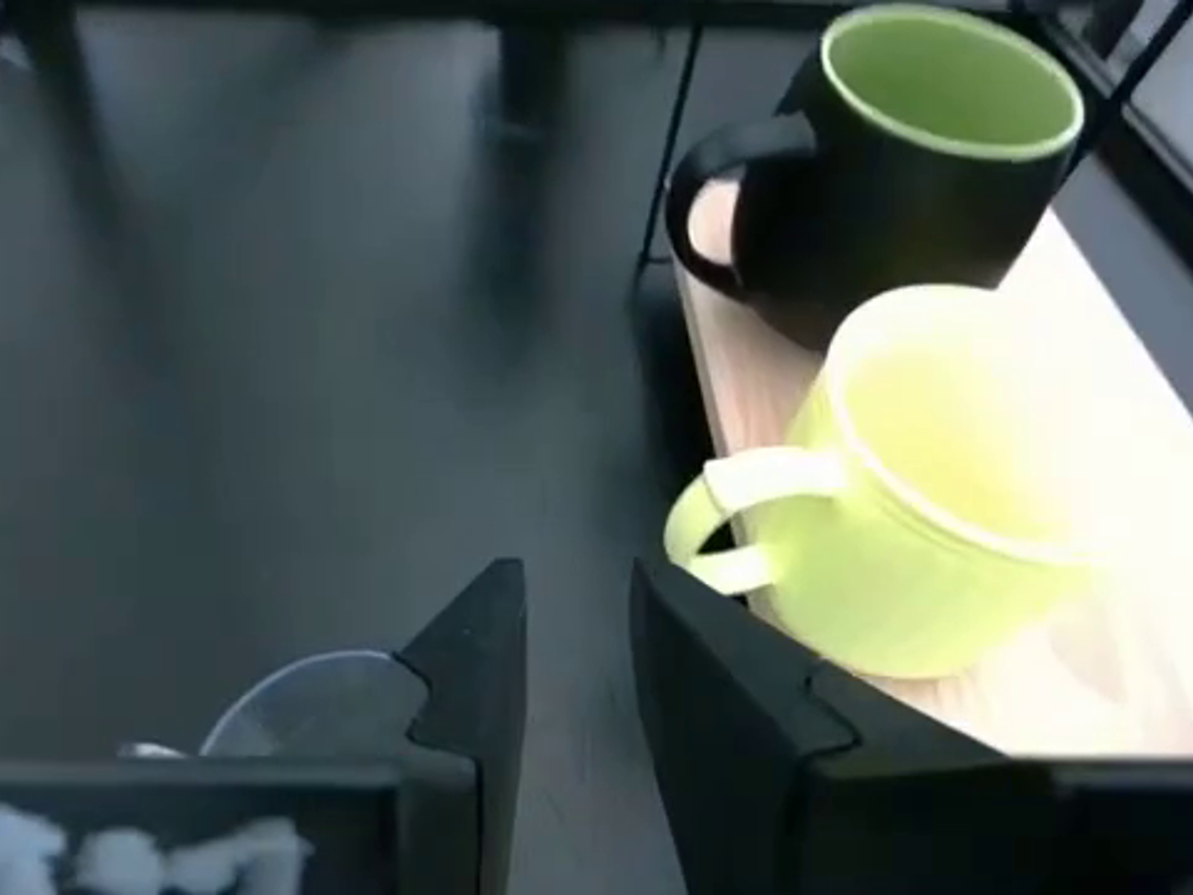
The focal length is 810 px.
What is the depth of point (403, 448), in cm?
33.3
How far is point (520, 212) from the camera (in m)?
0.430
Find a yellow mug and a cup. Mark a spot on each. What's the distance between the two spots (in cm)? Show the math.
Yellow mug: pixel (905, 508), depth ~ 17.8 cm
Cup: pixel (905, 160), depth ~ 23.6 cm
Difference across the image ~ 10.3 cm
Depth difference = 23.6 - 17.8 = 5.8 cm
Straight-line distance = sqrt(difference across the image**2 + depth difference**2) = sqrt(10.3**2 + 5.8**2) = 11.8 cm
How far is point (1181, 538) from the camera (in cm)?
28.2
